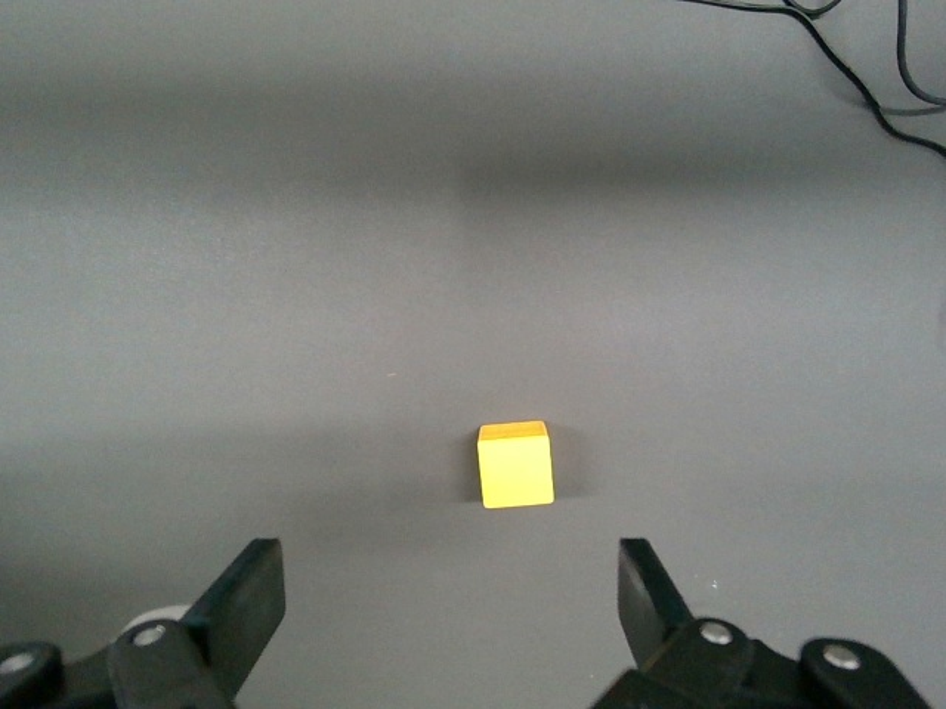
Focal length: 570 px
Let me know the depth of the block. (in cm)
40.2 centimeters or so.
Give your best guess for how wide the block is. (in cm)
I'd put it at 5.2 centimeters.
